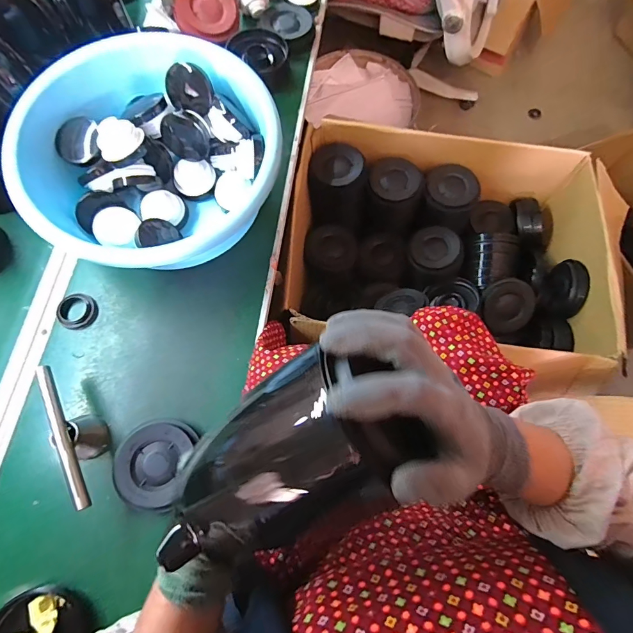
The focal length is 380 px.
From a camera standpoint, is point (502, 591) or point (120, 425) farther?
point (120, 425)

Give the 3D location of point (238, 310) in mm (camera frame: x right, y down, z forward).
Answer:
(-128, -10, 627)

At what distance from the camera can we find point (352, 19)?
1230 mm

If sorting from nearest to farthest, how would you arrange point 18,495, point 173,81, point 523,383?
point 523,383 → point 18,495 → point 173,81

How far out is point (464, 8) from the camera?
103.6 cm

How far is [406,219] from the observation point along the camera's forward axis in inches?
32.49

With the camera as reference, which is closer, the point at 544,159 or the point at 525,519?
the point at 525,519

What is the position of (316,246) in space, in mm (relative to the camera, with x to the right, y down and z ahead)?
(1, -161, 868)

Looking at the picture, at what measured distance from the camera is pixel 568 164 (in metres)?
0.766

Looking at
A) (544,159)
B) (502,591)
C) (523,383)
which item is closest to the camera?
(502,591)

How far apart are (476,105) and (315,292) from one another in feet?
4.387

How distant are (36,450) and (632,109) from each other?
8.288 feet

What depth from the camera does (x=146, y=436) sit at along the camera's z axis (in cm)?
53.8

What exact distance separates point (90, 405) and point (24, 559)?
21.3 centimetres

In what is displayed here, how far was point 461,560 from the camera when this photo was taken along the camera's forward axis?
0.285 m

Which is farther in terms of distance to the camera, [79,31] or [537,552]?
[79,31]

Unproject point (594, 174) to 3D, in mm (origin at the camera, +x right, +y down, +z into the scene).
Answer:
(557, -284, 742)

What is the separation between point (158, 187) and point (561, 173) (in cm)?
79.5

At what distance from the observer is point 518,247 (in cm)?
79.7

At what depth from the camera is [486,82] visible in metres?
1.641

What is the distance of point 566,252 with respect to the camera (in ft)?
2.737

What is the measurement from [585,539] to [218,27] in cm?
95.8

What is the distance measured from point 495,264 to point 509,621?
70.6 cm
